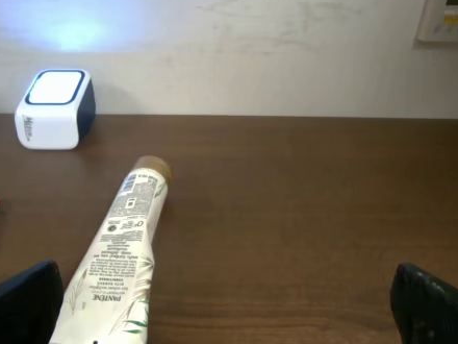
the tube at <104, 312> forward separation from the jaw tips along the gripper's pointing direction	10.1 cm
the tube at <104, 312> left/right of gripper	Left
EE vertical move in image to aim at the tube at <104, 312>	Down
